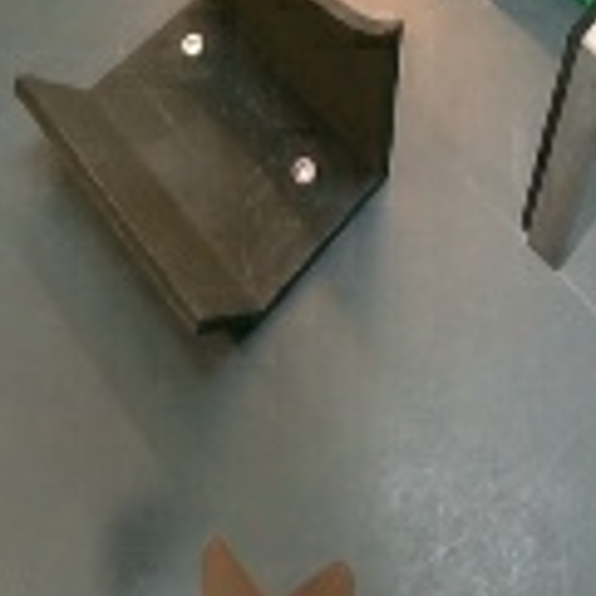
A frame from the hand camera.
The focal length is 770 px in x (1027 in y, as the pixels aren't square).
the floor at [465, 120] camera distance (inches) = 13.8
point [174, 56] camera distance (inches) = 14.1
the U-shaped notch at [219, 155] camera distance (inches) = 13.3
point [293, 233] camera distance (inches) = 12.8
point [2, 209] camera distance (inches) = 13.4
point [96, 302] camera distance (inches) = 12.7
